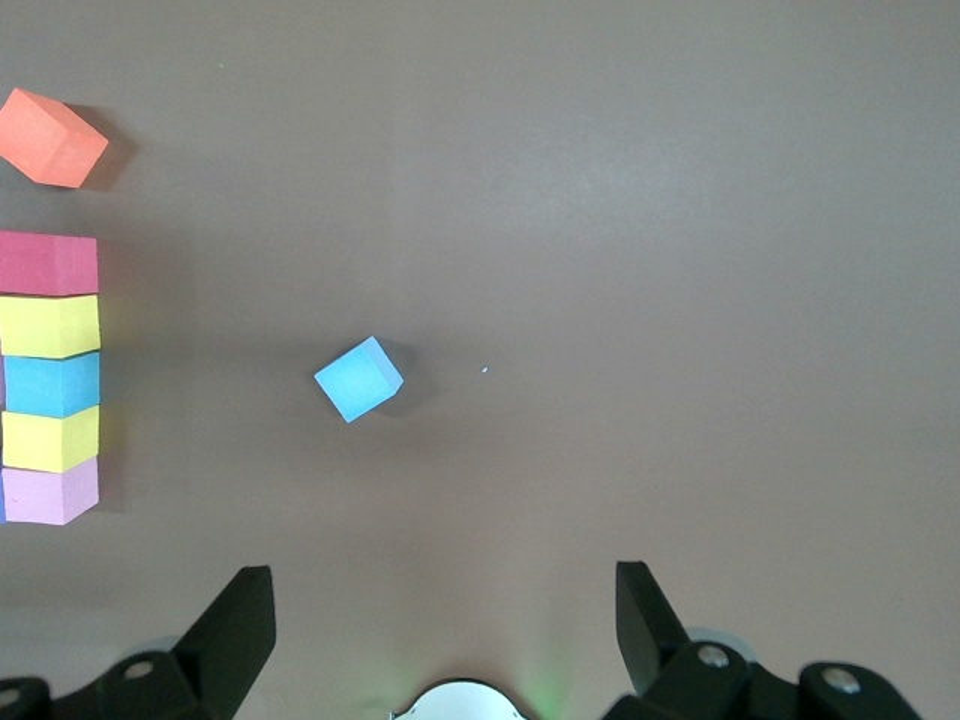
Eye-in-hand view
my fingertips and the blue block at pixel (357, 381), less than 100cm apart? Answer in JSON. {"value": true}
